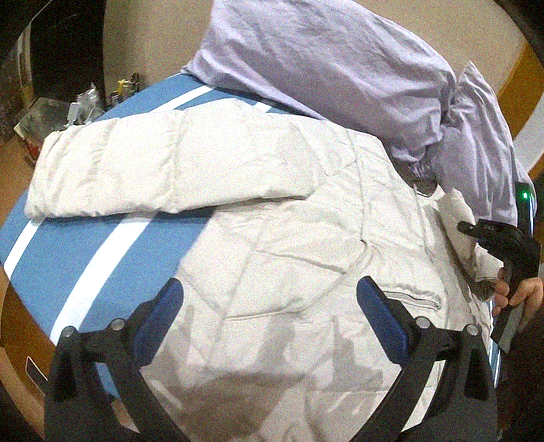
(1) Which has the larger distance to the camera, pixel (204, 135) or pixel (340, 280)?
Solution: pixel (204, 135)
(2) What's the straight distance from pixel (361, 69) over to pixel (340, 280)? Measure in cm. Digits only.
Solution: 39.0
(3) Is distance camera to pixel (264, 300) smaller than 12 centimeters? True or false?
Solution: false
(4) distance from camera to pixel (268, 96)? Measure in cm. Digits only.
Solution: 36.6
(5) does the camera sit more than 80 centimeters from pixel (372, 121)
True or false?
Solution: false
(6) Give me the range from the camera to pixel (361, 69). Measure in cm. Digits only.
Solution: 29.9
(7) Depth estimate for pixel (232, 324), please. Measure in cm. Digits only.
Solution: 13.5
